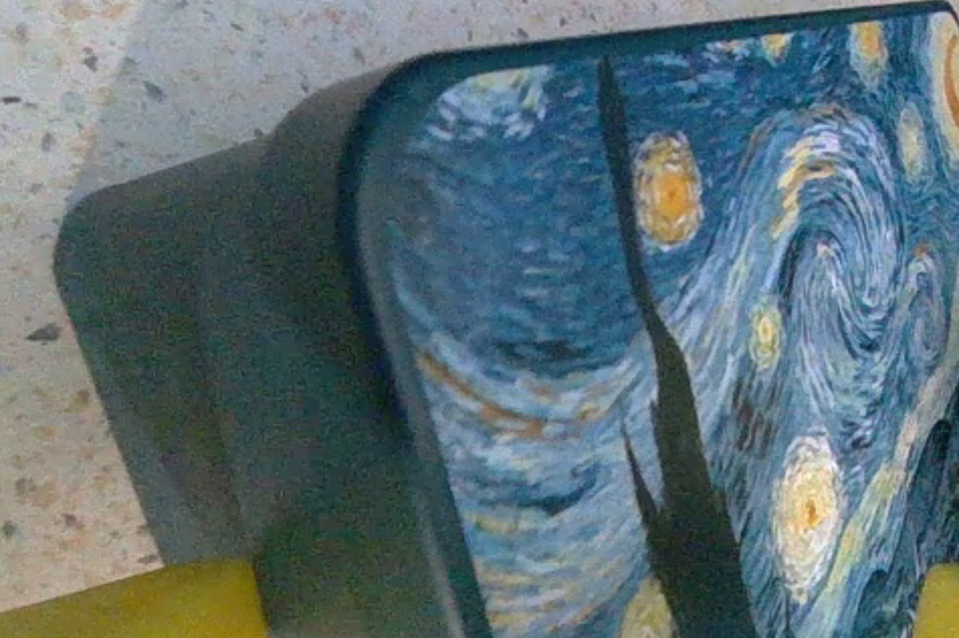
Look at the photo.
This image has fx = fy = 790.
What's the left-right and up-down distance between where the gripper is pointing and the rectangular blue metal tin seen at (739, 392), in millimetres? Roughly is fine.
Right by 19mm, up by 20mm
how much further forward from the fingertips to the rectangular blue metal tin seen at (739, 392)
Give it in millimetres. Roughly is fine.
Approximately 15mm
